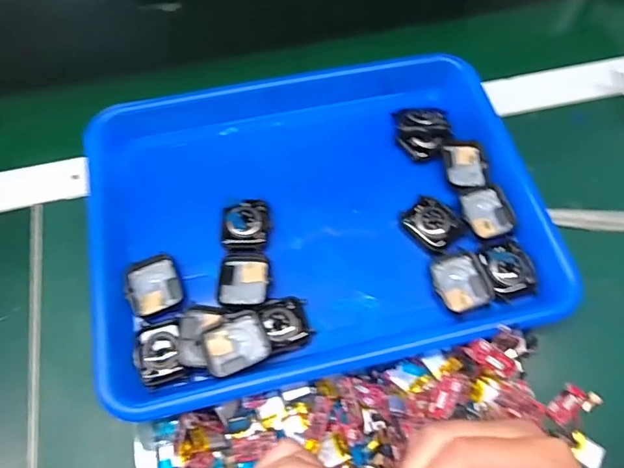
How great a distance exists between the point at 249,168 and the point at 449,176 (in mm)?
164

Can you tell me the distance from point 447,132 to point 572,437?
0.787ft

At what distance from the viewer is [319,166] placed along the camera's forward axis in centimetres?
39.9

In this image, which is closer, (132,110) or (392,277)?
(392,277)

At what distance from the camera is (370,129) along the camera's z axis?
0.414 meters

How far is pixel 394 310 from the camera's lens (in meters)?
0.337

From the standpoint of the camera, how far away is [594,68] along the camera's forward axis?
448 mm

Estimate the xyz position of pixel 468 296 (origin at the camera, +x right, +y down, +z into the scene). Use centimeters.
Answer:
(11.3, 4.5, 34.0)

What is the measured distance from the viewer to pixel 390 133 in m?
0.405

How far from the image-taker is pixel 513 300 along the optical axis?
1.102ft

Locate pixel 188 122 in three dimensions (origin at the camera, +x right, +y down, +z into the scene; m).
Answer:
(-0.104, -0.094, 0.401)

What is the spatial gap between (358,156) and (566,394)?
0.768ft

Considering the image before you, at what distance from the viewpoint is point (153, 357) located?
31.5 cm

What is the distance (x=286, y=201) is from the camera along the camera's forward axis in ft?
1.237

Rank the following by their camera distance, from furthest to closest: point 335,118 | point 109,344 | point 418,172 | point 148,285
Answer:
1. point 335,118
2. point 418,172
3. point 148,285
4. point 109,344

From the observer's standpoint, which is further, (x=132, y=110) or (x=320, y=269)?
(x=132, y=110)

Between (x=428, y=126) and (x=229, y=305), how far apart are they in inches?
8.40

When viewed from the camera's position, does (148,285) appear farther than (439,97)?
No

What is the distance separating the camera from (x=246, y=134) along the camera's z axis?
0.411 m

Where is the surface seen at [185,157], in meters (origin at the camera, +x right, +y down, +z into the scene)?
(-0.105, -0.063, 0.393)

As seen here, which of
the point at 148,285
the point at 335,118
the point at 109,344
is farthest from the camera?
the point at 335,118

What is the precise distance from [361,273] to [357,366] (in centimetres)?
6.6

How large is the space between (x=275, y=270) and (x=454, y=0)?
166.7 centimetres
